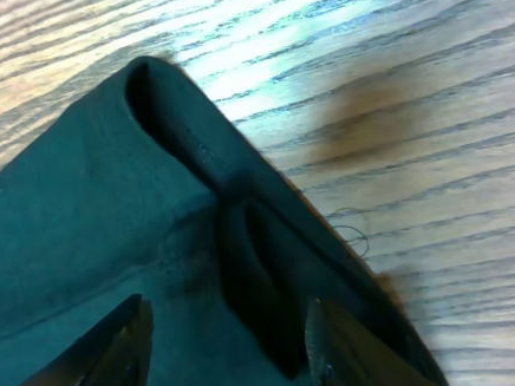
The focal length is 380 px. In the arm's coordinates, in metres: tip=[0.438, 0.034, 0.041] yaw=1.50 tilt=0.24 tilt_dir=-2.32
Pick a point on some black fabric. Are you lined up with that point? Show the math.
Black fabric: pixel (141, 205)
Spot straight below the gripper: (251, 241)
Gap right in the image: about -0.043 m
Gap up in the image: about 0.009 m
Image right, in the arm's axes = (cos(yaw), sin(yaw)) = (cos(1.50), sin(1.50)) = (0.071, 0.997)
Image up, in the arm's axes = (-sin(yaw), cos(yaw)) = (-0.997, 0.071)
Move = gap right * image right + gap up * image up = -0.043 * (0.071, 0.997) + 0.009 * (-0.997, 0.071) = (-0.012, -0.042) m
Target = tip + move = (0.438, 0.034) + (-0.012, -0.042) = (0.426, -0.008) m
Length of the move = sqrt((-0.012)^2 + (-0.042)^2) = 0.044 m
Lined up (within 0.02 m)? 0.044 >= 0.02, so no
